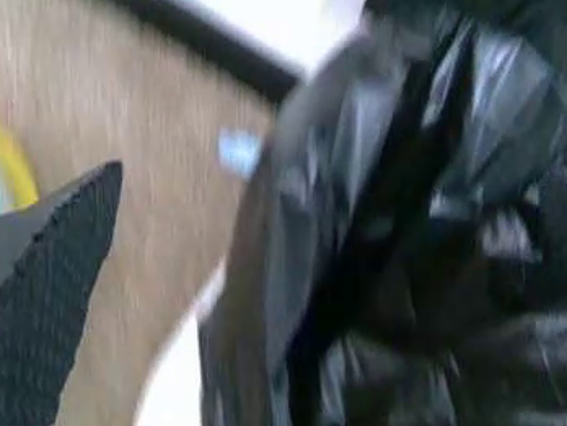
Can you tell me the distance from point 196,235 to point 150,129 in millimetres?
86

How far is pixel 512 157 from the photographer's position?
271 millimetres

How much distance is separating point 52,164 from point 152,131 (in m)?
0.091

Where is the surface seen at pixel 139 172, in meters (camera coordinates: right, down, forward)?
(-0.128, -0.028, 0.471)

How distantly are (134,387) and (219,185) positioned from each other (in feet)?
0.528

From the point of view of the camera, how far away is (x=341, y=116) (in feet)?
0.646

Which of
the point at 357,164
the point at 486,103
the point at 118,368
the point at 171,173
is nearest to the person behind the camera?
the point at 357,164

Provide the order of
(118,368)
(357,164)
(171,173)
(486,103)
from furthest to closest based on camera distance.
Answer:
(171,173), (118,368), (486,103), (357,164)

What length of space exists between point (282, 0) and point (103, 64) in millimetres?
172

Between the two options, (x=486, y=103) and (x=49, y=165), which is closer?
(x=486, y=103)

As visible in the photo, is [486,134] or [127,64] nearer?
[486,134]

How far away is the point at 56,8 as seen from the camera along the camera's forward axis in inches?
18.75

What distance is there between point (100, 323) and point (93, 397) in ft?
0.140

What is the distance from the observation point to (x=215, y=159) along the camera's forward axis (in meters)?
0.512

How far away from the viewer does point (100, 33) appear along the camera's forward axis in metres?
0.492

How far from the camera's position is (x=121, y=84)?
0.487 meters

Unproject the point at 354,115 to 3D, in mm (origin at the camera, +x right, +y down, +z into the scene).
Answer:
(28, -28, 201)

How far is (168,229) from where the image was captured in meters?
0.468

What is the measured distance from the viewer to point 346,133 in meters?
0.199

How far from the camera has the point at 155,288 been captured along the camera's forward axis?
44.7 cm

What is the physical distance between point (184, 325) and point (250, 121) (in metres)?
0.177

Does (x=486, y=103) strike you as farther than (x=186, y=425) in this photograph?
No

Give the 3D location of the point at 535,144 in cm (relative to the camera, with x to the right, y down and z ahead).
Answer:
(13.1, -2.7, 27.1)
